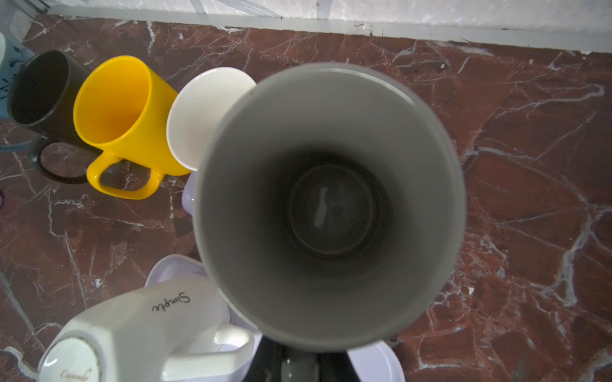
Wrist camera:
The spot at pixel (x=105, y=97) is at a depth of 20.8 cm.
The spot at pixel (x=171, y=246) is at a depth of 25.8 cm.
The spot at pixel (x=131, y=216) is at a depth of 27.8 cm.
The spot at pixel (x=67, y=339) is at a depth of 12.9 cm.
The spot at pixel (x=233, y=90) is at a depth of 19.7 cm.
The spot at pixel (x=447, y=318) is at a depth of 19.0 cm.
